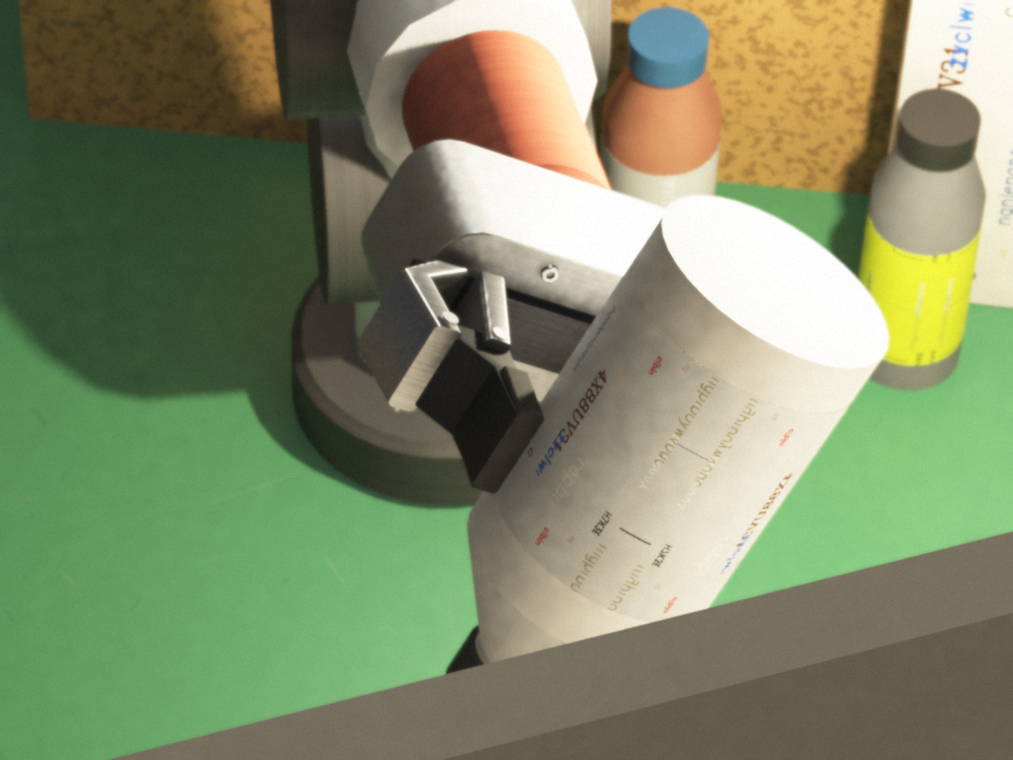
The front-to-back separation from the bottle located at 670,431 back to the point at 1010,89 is 0.52 m.
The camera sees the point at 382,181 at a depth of 1.44 m.
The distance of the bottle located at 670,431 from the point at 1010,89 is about 0.55 m.
